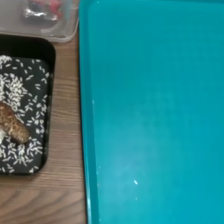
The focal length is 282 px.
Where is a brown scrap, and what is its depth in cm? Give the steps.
Location: (5, 118)
Opposite edges: (1, 130), (13, 111)
Apparent span = √((13 − 1)² + (130 − 111)²) = 22 px
True span ≈ 2.8 cm
Distance = focal length × true span ÷ apparent span = 282 × 2.8 ÷ 22 = 35.9 cm
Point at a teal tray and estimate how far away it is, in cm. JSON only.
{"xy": [177, 135], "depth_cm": 40.3}
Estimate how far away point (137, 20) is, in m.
0.457
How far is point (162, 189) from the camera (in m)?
0.374
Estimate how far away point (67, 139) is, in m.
0.380
